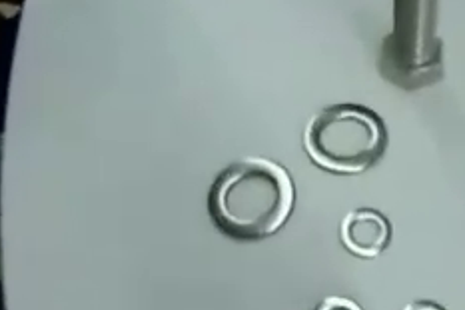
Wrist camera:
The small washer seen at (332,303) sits 14.5 cm from the camera.
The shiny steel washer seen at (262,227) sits 16.5 cm from the camera.
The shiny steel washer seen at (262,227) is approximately 3.6 cm in width.
